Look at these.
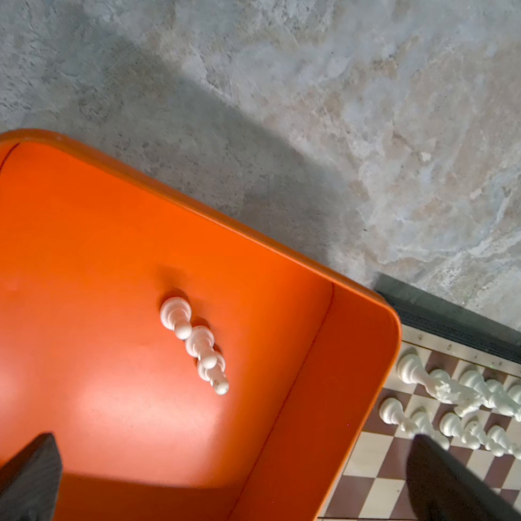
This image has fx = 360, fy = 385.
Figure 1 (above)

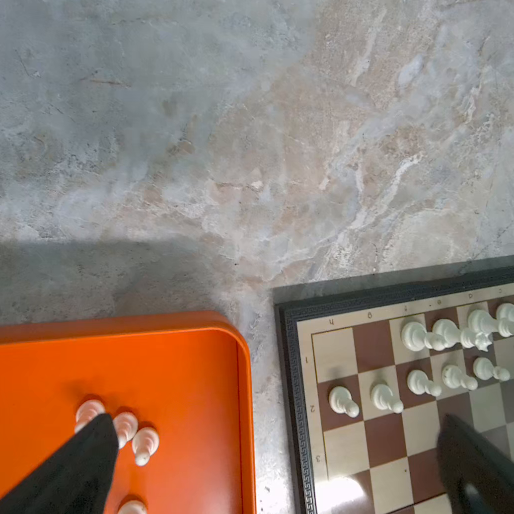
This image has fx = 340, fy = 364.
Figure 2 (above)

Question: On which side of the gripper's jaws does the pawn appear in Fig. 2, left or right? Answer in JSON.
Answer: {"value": "left"}

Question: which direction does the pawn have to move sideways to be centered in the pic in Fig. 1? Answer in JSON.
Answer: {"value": "right"}

